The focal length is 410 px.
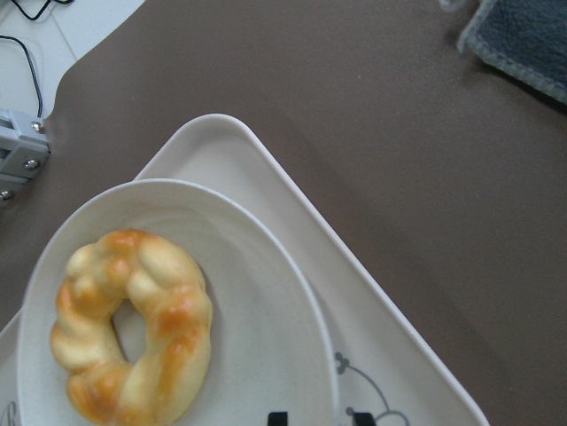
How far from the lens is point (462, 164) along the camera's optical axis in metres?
0.176

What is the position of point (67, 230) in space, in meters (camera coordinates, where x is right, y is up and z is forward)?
(-0.122, -0.010, 0.230)

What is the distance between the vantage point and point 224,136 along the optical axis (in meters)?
0.228

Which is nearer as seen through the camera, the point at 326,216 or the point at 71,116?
the point at 326,216

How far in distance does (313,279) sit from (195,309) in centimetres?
5.7

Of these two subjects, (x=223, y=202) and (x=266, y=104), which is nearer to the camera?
(x=223, y=202)

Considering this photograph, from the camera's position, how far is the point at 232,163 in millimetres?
225

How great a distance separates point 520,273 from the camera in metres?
0.163

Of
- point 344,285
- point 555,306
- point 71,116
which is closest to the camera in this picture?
point 555,306

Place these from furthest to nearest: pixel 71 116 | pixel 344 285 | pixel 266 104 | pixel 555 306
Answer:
pixel 71 116
pixel 266 104
pixel 344 285
pixel 555 306

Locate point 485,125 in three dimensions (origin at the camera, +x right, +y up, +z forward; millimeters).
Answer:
(86, 37, 174)

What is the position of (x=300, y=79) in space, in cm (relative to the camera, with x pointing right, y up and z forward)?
(0.8, 6.9, 21.5)

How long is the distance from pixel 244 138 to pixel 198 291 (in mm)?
83

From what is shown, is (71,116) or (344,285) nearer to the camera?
(344,285)

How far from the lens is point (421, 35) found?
19.1 cm

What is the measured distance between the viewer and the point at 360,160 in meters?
0.197

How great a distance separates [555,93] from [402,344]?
11.8 cm

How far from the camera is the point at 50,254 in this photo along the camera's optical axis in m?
0.236

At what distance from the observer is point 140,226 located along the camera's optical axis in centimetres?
22.7

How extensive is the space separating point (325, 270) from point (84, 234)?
0.139m

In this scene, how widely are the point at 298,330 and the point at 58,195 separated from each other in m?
0.200

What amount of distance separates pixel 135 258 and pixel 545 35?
20.4 centimetres

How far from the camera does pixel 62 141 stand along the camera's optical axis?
0.940 feet
